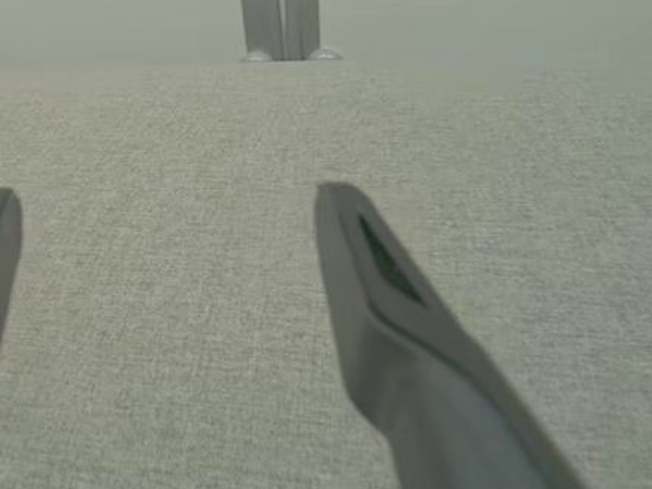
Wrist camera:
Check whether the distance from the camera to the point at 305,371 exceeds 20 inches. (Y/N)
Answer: N
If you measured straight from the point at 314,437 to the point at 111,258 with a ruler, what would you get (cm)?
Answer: 10.8 centimeters
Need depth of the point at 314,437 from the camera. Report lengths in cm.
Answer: 22.6 centimeters
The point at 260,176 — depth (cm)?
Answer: 32.5 centimeters
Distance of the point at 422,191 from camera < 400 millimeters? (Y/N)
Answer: Y
